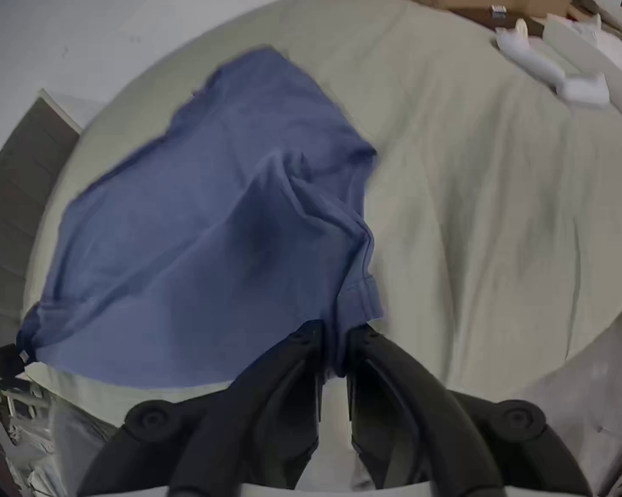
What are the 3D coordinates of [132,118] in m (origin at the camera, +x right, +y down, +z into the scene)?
(-0.446, -0.297, 0.432)

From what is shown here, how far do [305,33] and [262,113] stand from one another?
0.259 metres

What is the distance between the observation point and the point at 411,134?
19.3 cm

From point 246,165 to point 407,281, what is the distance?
189 mm

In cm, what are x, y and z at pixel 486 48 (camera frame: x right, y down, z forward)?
(26.4, -30.2, 21.4)

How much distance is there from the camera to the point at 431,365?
5.35 inches

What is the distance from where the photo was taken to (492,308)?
0.435ft

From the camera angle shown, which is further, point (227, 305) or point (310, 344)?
point (227, 305)

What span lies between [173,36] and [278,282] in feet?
3.661

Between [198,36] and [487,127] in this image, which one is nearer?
[487,127]

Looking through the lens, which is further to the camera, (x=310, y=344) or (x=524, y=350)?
(x=524, y=350)

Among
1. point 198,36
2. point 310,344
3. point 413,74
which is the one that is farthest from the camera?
point 198,36

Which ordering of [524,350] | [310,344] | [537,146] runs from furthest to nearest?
1. [537,146]
2. [524,350]
3. [310,344]

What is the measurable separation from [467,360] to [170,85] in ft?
2.307

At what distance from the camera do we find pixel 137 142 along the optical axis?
0.355 meters

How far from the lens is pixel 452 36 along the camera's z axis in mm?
239

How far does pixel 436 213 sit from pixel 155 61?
3.963ft

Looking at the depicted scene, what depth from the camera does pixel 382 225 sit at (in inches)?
6.83

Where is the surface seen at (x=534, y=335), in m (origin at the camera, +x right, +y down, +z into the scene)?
(0.157, 0.069, 0.117)

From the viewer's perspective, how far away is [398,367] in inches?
2.72

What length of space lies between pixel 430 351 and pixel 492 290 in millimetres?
61

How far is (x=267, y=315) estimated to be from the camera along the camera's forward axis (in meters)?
0.191

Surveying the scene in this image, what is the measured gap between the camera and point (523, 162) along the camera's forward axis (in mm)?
153
